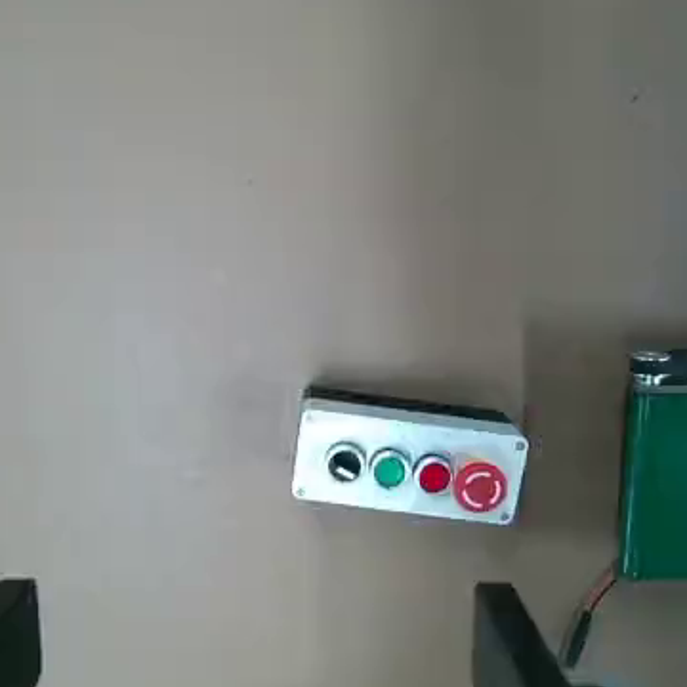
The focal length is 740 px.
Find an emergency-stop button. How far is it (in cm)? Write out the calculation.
Location: (478, 481)
Opposite edges: (455, 487), (506, 487)
Span in pixels = 506 − 455 = 51 px
Actual span ≈ 3.8 cm
Distance = focal length × actual span / span in pixels = 740 × 3.8 / 51 = 55.1 cm
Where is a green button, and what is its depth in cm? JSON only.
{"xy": [388, 468], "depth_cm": 54.6}
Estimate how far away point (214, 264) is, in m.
0.59
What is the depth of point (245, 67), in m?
0.56
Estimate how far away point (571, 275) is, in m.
0.59
